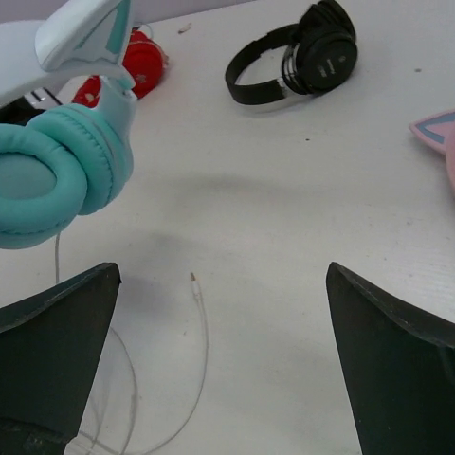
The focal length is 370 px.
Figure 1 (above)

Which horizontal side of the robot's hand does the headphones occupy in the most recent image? Right.
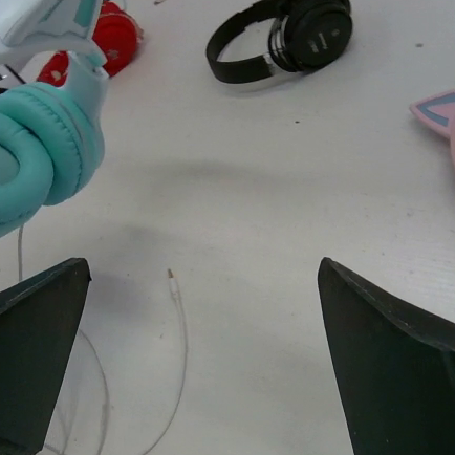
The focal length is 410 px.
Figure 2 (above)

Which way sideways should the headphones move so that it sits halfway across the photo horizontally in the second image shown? Left.
